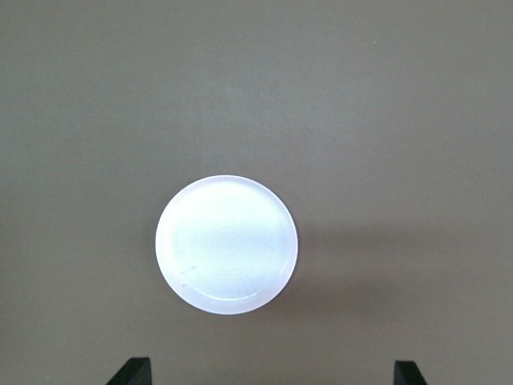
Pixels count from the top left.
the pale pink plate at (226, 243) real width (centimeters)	18.7
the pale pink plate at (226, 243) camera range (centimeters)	55.1
